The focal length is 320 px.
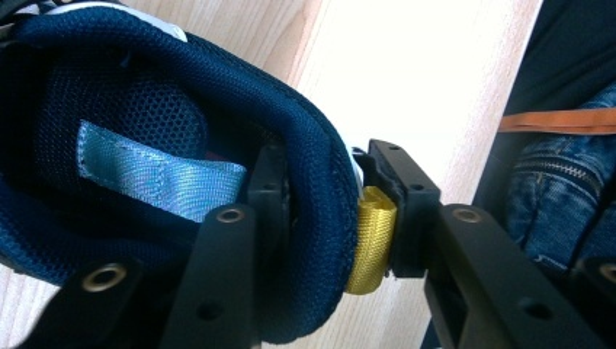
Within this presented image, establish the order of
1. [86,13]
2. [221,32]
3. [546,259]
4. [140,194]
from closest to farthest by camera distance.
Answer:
[86,13] < [140,194] < [221,32] < [546,259]

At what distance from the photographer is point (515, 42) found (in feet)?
0.567

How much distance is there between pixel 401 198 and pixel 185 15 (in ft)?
0.470

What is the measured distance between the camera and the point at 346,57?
0.541 ft

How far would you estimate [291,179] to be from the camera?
89 mm

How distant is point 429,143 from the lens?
0.168 meters

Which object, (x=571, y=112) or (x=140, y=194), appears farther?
(x=571, y=112)

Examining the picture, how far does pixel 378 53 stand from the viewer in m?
0.166

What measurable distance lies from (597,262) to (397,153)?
0.056 meters

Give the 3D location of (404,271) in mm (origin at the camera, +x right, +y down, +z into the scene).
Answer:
(27, 27, 88)

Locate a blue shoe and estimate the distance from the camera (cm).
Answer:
(146, 181), 11.6 cm

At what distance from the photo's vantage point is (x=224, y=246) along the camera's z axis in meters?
0.067

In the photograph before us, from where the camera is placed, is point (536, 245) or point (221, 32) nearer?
point (221, 32)

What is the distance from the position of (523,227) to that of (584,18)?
0.173m

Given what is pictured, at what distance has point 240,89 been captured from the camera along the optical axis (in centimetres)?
9.5

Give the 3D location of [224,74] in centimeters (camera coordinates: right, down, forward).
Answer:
(-2.8, -3.3, 10.5)

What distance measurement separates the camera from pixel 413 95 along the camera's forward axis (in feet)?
0.550
